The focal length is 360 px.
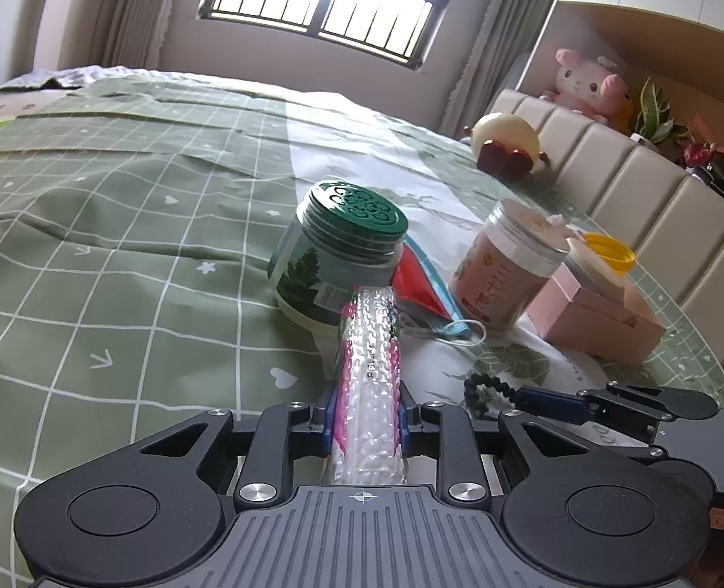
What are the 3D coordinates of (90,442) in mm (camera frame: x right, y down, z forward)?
(-116, 63, 109)

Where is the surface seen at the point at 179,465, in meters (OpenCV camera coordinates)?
(-0.040, 0.037, 0.064)

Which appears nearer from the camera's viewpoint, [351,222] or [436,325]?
[351,222]

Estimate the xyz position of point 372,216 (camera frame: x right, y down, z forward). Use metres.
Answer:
(0.006, -0.045, 0.206)

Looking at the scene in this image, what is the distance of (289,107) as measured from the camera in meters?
0.77

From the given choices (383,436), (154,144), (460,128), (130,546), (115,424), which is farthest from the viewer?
(460,128)

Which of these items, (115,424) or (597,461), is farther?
(115,424)

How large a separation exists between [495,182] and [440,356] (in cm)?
75.4

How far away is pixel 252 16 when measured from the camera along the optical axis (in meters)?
1.51

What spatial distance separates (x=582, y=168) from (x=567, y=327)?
32.19 inches

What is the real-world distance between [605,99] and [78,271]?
1617mm

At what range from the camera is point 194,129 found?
46.2 centimetres

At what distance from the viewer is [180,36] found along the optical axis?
4.640ft

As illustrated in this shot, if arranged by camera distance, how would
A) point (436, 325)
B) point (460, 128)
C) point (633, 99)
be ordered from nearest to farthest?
point (436, 325) < point (633, 99) < point (460, 128)

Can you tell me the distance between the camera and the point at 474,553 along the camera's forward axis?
0.04 metres

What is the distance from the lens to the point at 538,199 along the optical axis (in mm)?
903

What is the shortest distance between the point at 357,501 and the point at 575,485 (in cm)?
4.5

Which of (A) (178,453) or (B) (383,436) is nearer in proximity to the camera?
(A) (178,453)

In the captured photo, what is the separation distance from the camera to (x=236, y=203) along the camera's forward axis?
1.030 feet

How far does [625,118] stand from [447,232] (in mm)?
1358

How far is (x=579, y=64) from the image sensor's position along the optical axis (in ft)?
3.44

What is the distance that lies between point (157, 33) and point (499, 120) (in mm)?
1793

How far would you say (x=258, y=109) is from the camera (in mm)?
663
